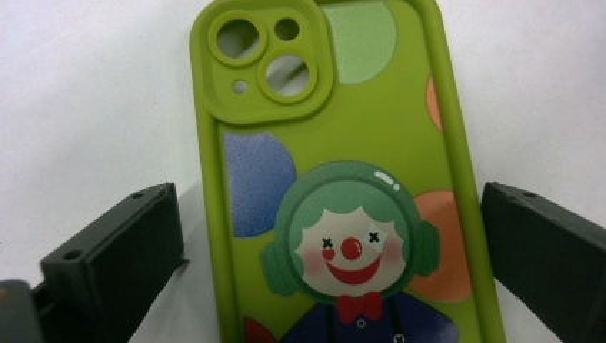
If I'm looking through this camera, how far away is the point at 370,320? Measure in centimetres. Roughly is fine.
9 cm
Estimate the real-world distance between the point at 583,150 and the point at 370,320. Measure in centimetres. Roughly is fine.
9 cm
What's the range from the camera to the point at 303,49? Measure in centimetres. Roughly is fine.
9 cm
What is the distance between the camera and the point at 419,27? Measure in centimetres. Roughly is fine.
10 cm
